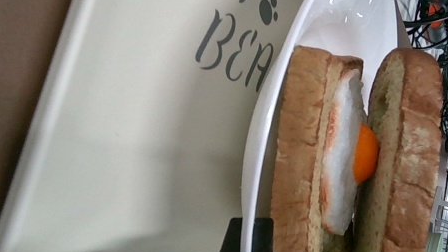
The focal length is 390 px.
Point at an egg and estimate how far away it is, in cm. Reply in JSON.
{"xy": [349, 159], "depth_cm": 18.6}
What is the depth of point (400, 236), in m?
0.163
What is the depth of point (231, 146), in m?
0.194
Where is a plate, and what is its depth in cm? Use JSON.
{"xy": [345, 17], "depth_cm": 22.1}
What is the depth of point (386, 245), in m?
0.165
